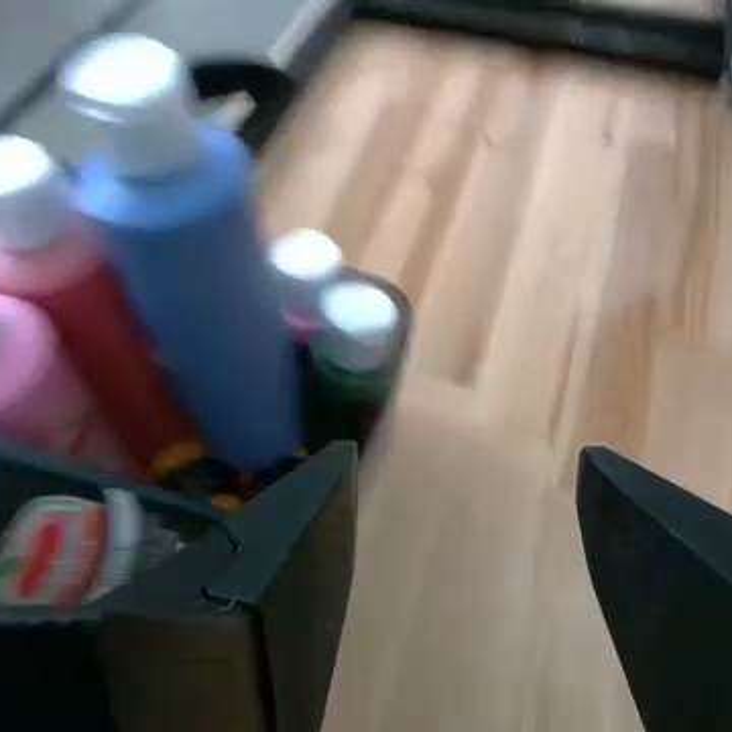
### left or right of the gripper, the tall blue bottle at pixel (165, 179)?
left

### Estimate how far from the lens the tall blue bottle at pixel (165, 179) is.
0.179m

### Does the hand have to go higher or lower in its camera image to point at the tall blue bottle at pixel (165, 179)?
up

